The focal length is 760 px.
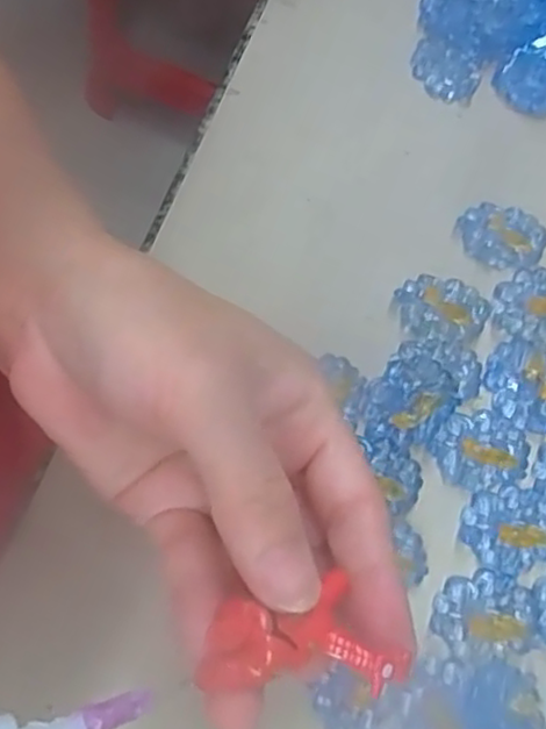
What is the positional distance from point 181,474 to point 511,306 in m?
0.17

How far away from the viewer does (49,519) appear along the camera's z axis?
29.4 centimetres

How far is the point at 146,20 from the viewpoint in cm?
128.7

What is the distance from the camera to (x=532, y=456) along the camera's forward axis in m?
0.31

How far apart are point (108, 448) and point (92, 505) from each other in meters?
0.09

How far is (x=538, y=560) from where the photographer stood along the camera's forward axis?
298 mm

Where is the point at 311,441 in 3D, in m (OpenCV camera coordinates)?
(0.010, 0.020, 0.214)

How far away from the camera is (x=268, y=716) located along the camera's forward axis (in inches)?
10.95

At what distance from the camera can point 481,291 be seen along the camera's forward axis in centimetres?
32.7

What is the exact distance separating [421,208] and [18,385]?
203mm

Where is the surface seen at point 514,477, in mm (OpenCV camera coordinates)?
(93, 41, 304)

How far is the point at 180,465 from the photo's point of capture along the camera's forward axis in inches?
8.61

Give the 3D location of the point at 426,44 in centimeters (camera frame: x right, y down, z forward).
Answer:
(7.6, -16.0, 36.4)

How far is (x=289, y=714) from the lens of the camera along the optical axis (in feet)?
0.91

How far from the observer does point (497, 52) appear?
360 mm

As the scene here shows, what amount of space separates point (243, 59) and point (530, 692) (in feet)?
0.98
